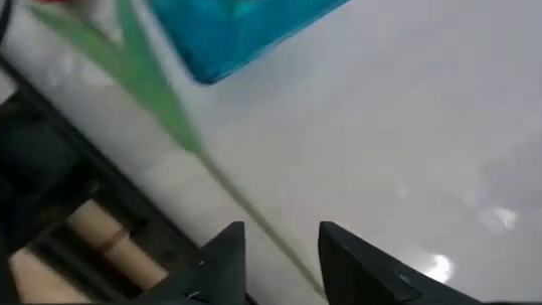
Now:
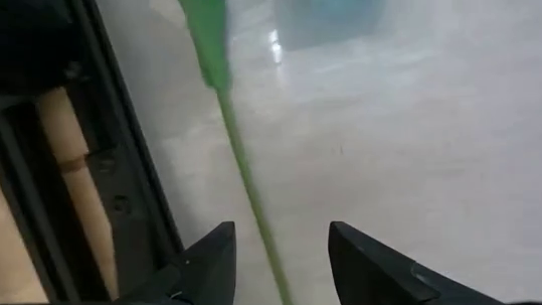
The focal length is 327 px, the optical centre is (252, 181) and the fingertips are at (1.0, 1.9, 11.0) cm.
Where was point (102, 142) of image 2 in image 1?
[137, 224]
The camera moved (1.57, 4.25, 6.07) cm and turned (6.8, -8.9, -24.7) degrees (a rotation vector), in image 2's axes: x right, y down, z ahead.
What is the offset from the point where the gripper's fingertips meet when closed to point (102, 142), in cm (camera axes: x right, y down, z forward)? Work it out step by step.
Match in image 1: (137, 224)
Lens distortion: small
Corrected for the turn = (137, 224) rotated by (-6.8, 8.9, 24.7) degrees = (174, 220)
Parallax in y = 220 − 142 = 78 px
Pixels from centre = 220 − 181 = 39 px
Depth = (focal length × move down − pixels from centre × move ahead) / parallax = (327 × 4.25 − 39 × 6.07) / 78 = (1389.75 − 236.73) / 78 = 1153.02 / 78 = 14.8 cm
Right of the camera = (x − centre x) × depth / focal length = (102 − 252) × 14.8 / 327 = -6.8 cm
Down from the camera = (y − centre y) × depth / focal length = (142 − 181) × 14.8 / 327 = -1.8 cm
Offset = (right, down, depth) − fingertips = (-6.8, -1.8, 14.8) − (1.0, 1.9, 11.0) = (-7.8, -3.7, 3.8) cm
Between the fingers? no
